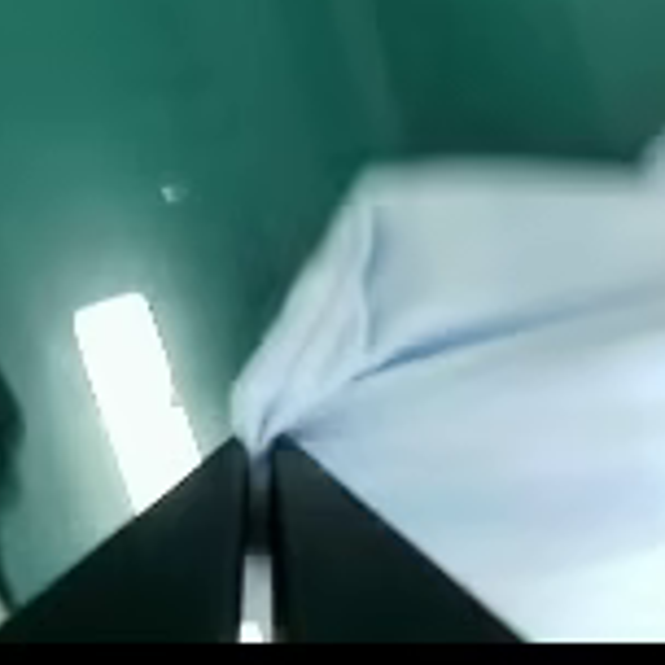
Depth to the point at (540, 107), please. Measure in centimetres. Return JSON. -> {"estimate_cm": 44.4}
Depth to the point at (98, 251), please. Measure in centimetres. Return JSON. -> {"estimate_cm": 43.6}
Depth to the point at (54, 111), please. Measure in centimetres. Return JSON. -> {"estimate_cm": 44.6}
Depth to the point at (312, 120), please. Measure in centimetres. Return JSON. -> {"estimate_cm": 44.5}
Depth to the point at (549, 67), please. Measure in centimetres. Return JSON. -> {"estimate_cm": 44.6}
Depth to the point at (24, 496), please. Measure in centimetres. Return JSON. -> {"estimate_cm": 43.0}
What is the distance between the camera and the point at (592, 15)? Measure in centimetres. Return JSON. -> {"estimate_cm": 45.0}
